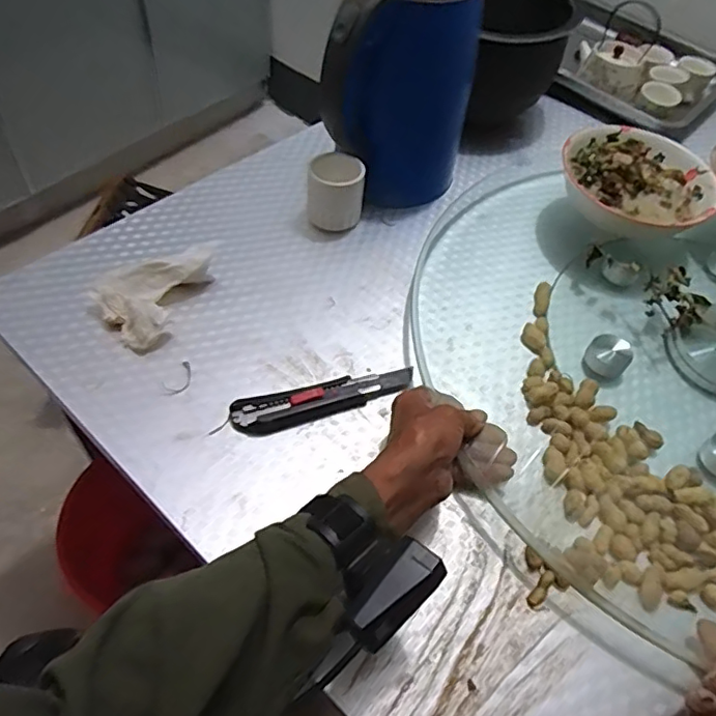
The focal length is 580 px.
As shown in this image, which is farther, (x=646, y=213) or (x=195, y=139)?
(x=195, y=139)

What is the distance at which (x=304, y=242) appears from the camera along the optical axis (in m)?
0.677

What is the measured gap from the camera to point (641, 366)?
60.7 centimetres

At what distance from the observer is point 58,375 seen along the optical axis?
1.771ft

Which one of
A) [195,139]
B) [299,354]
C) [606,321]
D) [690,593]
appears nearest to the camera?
[690,593]

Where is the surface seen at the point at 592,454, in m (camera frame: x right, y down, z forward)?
(0.215, 0.089, 0.529)

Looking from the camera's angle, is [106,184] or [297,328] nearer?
[297,328]

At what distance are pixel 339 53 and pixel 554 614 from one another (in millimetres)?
543

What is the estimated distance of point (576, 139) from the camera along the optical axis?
2.293 feet

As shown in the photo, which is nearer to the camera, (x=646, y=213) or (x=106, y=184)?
(x=646, y=213)

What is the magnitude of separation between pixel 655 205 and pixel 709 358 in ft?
0.603

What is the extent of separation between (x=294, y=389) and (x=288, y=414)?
0.029m

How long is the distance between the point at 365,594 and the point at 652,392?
1.291 ft

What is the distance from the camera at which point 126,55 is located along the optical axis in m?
1.285

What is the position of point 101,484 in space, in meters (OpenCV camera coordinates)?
(-0.347, 0.171, 0.773)

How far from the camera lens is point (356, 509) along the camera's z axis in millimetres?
388

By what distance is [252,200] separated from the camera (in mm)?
712

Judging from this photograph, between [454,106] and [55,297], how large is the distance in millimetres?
491

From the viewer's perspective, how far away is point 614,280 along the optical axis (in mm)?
667

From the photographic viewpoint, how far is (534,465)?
0.527 metres

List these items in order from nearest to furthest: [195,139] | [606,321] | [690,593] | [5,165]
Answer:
[690,593] < [606,321] < [5,165] < [195,139]

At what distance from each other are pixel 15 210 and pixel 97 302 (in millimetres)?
913

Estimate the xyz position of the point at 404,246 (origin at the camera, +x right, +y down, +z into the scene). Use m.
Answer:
(0.056, -0.133, 0.695)
